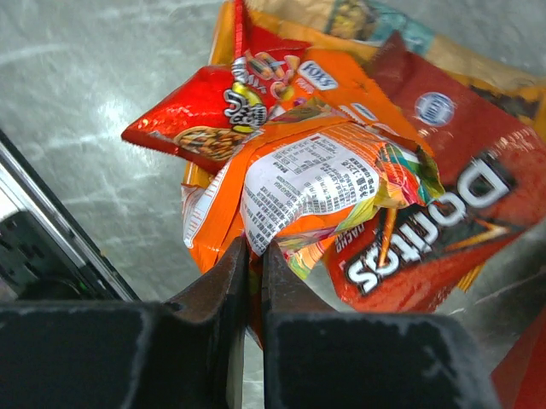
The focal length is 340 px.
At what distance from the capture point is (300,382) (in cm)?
3.4

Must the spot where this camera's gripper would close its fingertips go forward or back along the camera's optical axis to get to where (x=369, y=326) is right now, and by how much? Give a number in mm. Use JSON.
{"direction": "back", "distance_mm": 111}

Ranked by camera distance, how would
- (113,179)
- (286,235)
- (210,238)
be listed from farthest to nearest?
(113,179) → (210,238) → (286,235)

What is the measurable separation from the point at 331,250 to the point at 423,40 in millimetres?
189

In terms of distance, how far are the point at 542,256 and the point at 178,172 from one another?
1.333 ft

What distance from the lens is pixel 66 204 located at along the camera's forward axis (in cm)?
33.5

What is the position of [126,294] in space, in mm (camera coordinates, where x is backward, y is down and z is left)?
(-375, 99, 164)

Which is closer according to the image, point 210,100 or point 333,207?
point 333,207

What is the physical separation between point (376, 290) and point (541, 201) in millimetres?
125

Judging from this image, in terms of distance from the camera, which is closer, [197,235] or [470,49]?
[197,235]

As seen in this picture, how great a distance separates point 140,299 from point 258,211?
0.183ft

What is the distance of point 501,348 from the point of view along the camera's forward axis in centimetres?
3.1

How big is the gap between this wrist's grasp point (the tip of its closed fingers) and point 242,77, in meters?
0.129

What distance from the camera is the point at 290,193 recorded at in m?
0.120

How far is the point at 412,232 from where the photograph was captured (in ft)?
0.777

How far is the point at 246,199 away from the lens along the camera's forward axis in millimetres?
132

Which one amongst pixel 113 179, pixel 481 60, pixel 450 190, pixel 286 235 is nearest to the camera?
pixel 286 235

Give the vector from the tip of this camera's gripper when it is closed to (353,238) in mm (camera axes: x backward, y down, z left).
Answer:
(-104, 5, -61)

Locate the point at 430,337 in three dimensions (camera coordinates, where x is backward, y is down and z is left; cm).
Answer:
(-3.2, 1.3, -1.5)

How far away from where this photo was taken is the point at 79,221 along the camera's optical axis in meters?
0.341

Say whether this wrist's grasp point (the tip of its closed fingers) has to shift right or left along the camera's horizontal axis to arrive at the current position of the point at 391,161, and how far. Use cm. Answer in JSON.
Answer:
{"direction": "right", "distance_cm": 4.8}

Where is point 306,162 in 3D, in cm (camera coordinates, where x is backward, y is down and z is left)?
(-12.7, -1.7, -1.3)

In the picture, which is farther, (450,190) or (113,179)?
(113,179)

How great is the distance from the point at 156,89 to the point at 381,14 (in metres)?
0.203

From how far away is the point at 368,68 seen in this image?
0.264m

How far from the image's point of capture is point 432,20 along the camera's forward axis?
0.942 feet

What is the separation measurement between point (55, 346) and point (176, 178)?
0.300 meters
